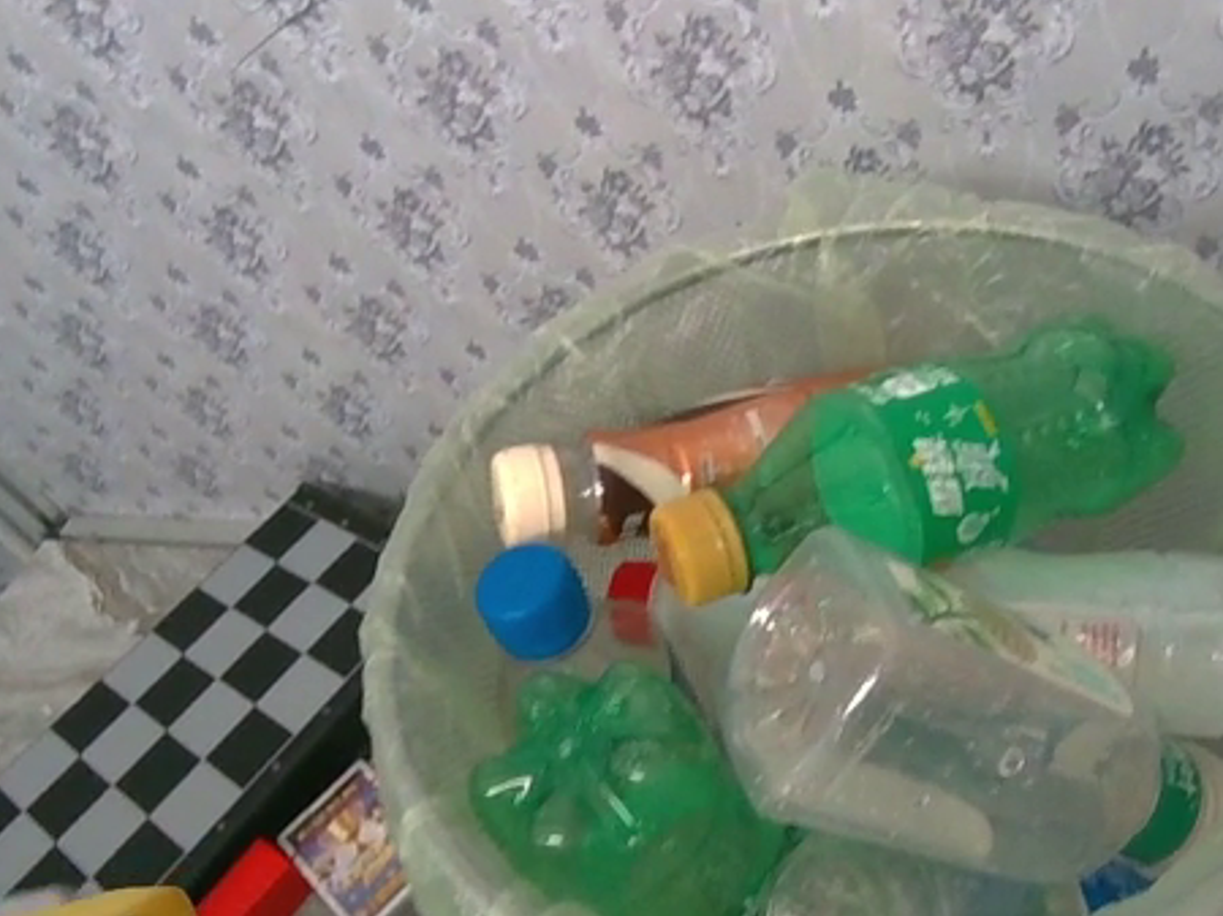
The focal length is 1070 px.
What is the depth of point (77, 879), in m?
0.563
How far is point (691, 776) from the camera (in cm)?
26.5
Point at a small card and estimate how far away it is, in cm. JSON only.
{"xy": [341, 843], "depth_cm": 56.6}
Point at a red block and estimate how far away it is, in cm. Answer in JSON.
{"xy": [243, 911], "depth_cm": 54.0}
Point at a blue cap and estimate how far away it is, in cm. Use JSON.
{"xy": [534, 604], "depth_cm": 29.7}
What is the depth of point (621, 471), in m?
0.330
